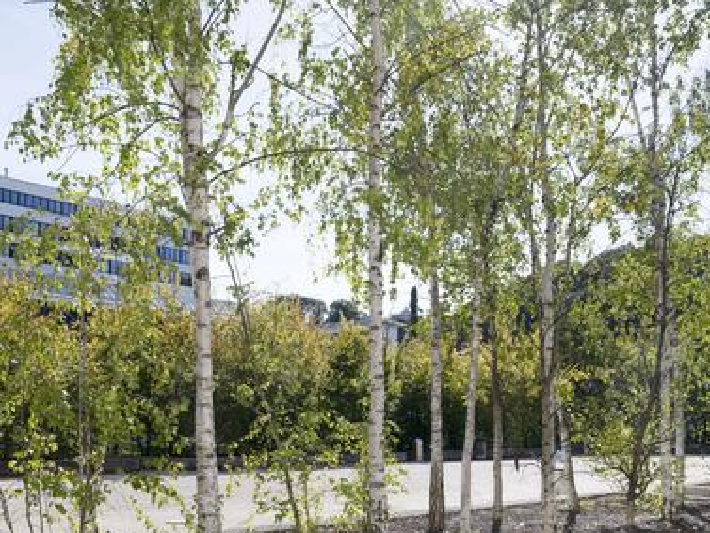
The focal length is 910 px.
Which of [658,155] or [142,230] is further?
[658,155]

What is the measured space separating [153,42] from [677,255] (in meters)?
9.10

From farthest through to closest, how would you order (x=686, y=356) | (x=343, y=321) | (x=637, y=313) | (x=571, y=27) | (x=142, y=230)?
(x=343, y=321) > (x=686, y=356) > (x=637, y=313) > (x=571, y=27) > (x=142, y=230)

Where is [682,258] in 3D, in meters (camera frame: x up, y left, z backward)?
(0.11, -4.98, -14.18)

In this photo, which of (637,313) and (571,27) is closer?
(571,27)

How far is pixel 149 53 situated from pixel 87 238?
2.05m

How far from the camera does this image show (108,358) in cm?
857

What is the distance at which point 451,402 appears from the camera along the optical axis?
41131mm

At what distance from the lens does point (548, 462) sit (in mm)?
10793

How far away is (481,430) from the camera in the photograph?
149ft

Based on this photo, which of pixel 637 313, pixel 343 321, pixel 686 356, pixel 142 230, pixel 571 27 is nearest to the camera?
pixel 142 230

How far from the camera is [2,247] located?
7306mm

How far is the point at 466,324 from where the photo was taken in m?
13.5

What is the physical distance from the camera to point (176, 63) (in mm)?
8305

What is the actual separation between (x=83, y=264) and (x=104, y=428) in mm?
1463

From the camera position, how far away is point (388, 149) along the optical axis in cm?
1082

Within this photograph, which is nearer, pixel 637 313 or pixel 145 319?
pixel 145 319

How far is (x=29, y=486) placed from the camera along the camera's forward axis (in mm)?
7233

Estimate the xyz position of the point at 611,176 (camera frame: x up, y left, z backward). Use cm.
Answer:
(113, -321, -1167)

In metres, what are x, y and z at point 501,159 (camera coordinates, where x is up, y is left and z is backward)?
(1.30, -1.78, -11.25)

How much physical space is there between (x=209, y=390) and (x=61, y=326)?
192 cm

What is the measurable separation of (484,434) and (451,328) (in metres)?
33.5

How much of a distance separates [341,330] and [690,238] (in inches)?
894
